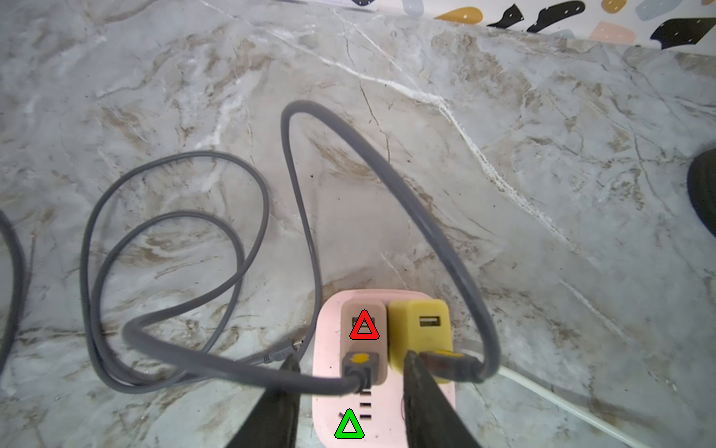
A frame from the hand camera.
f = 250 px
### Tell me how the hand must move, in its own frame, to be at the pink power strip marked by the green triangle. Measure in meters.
0.003 m left, then 0.094 m down, then 0.029 m forward

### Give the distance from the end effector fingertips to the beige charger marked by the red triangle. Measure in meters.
about 0.043 m

